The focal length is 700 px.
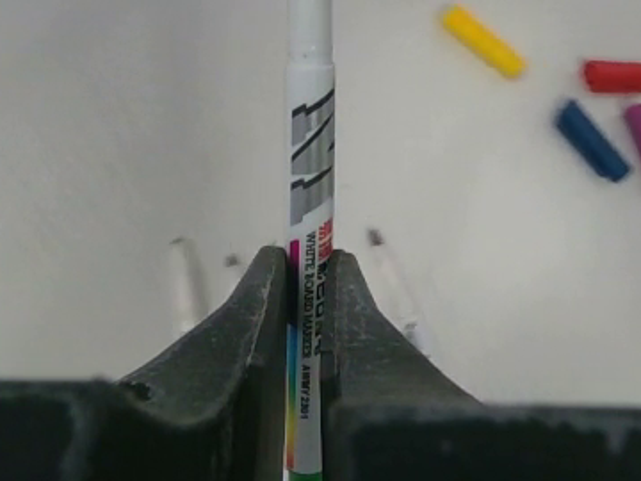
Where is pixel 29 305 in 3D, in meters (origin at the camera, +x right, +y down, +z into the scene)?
(-0.099, 0.022, 0.241)

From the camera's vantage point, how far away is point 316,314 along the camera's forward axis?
0.11m

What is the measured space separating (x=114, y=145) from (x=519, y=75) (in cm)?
17.5

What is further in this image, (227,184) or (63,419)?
(227,184)

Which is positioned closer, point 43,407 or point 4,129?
point 43,407

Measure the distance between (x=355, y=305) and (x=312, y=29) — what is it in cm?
5.2

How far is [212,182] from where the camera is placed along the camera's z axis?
26.3 cm

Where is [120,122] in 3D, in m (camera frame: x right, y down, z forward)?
(-0.074, -0.044, 0.258)

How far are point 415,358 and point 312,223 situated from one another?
1.87 inches

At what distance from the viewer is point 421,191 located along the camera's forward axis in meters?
0.28

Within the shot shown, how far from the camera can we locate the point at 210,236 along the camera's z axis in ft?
0.85

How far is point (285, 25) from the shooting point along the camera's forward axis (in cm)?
28.0

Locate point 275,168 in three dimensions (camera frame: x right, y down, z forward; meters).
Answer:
(-0.017, -0.028, 0.269)

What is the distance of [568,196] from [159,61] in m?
0.18

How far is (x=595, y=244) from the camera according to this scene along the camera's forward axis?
30.0 cm

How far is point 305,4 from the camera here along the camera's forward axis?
0.13 meters

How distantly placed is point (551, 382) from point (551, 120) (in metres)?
0.11

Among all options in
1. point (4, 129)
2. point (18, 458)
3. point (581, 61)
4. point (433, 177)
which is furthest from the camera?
point (581, 61)

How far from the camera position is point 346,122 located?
0.919 feet

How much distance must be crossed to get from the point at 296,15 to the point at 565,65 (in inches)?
8.72

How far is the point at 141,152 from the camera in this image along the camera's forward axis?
0.26 m

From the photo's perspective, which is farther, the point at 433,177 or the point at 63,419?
the point at 433,177

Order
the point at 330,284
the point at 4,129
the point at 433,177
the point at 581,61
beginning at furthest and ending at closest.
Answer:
1. the point at 581,61
2. the point at 433,177
3. the point at 4,129
4. the point at 330,284
